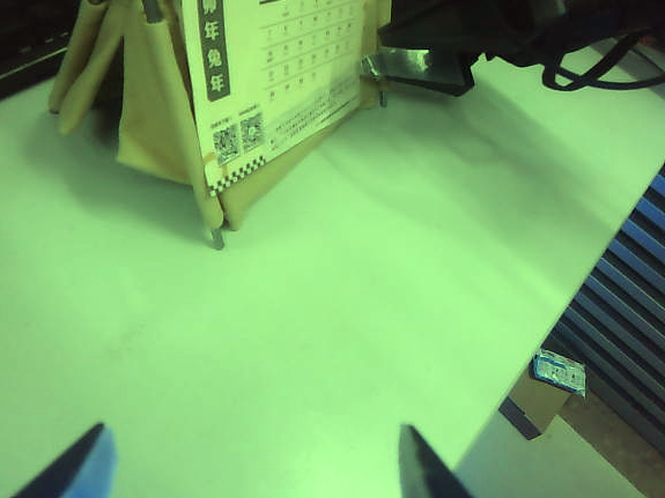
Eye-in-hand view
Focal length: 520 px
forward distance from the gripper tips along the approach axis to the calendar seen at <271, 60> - 20.6 centimetres
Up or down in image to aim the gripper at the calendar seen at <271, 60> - up
